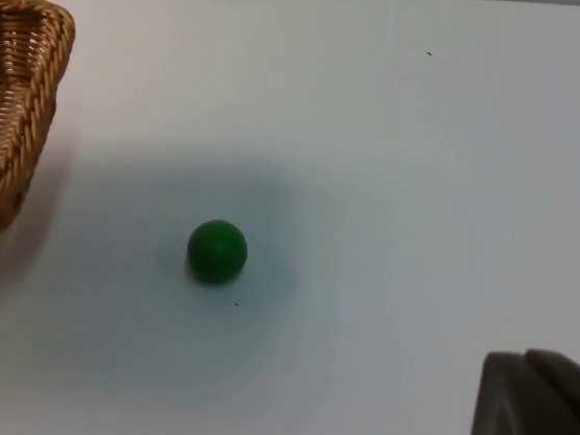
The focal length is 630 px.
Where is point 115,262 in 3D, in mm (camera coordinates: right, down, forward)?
(-131, 34, 477)

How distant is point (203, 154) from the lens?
56.3 cm

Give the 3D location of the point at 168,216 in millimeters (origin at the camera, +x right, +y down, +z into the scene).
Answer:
(-98, 0, 511)

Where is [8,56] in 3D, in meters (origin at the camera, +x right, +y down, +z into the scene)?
(-0.230, -0.132, 0.525)

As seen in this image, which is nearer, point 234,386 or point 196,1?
point 234,386

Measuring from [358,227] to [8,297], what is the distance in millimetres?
267

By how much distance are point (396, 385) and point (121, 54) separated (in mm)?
437

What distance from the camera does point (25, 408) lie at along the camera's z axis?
1.303 ft

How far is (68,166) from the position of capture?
543 millimetres

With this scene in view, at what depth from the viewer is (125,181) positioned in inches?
21.07

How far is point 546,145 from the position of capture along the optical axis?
1.945 ft

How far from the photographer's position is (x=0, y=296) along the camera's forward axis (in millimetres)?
452

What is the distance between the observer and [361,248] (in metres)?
0.499

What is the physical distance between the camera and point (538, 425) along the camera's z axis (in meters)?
0.092

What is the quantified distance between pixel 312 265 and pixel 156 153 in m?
0.181

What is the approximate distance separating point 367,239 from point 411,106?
182 mm

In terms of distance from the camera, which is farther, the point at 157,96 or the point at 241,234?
the point at 157,96

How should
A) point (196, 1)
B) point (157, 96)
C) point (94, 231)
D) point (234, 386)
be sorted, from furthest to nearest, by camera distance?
point (196, 1) > point (157, 96) > point (94, 231) > point (234, 386)

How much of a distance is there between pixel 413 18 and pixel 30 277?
1.650 feet

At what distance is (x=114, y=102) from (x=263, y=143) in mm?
151

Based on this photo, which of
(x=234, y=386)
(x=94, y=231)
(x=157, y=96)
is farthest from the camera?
(x=157, y=96)

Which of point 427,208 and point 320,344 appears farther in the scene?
point 427,208

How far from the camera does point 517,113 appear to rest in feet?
2.045
